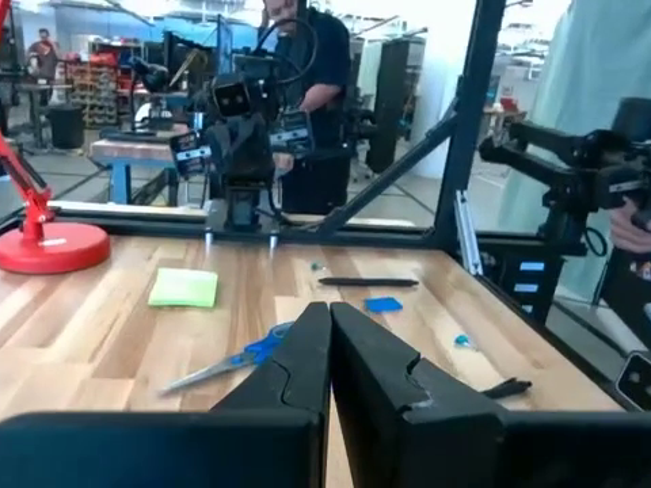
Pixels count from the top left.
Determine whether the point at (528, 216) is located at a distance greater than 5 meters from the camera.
No
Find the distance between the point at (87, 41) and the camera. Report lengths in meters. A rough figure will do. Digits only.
4.92
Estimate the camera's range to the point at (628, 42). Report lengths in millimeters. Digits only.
2430
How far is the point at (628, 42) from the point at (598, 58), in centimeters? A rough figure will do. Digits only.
16
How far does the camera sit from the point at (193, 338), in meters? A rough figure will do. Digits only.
0.46
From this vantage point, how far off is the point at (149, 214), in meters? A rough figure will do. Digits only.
0.76
